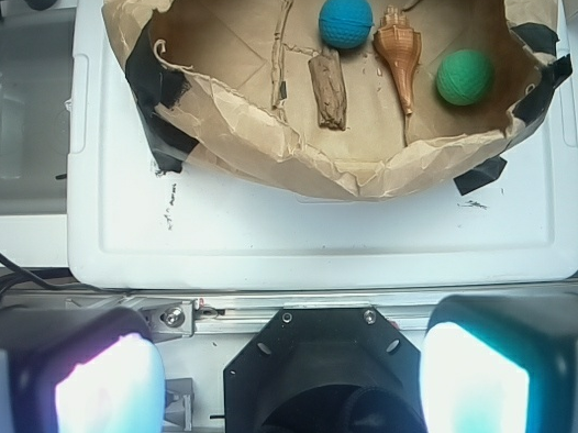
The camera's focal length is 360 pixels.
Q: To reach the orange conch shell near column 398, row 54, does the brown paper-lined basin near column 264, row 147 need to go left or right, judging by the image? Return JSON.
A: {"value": "right"}
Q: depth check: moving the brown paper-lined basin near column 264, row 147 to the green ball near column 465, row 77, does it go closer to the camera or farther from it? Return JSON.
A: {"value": "farther"}
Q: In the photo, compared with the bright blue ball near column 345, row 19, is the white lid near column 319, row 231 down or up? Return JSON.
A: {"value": "down"}
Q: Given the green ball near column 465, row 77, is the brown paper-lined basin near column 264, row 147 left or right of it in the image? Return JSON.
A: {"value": "left"}
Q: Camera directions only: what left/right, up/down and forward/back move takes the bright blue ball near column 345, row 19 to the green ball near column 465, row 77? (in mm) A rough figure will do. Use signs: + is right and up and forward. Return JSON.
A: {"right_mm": 85, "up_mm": -44, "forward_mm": -7}
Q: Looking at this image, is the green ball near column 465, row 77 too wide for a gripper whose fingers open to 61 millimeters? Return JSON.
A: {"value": false}
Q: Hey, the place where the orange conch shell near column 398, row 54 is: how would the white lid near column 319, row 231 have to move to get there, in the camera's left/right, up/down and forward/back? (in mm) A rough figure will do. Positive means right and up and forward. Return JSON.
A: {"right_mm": 59, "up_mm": 135, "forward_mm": -16}
